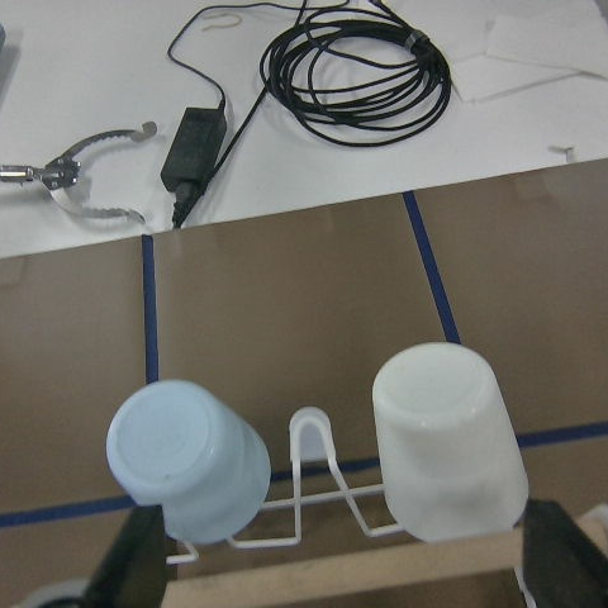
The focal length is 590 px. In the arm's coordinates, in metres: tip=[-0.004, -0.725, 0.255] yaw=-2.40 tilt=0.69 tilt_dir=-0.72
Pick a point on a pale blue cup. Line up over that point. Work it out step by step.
Pale blue cup: at (184, 455)
Where the gripper would land: (350, 565)
Offset right in the image ≈ -0.073 m
Offset up in the image ≈ 0.052 m
Image right, in the arm's axes = (cos(yaw), sin(yaw)) = (cos(-2.40), sin(-2.40)) = (-0.737, -0.675)
Image up, in the arm's axes = (-sin(yaw), cos(yaw)) = (0.675, -0.737)
Move = offset right × image right + offset up × image up = -0.073 × (-0.737, -0.675) + 0.052 × (0.675, -0.737) = (0.089, 0.011) m
Goal = tip + move = (-0.004, -0.725) + (0.089, 0.011) = (0.085, -0.714) m
Length of the move = √(0.089² + 0.011²) = 0.090 m
Lined up already (within 0.02 m)? 0.090 ≥ 0.02, so no
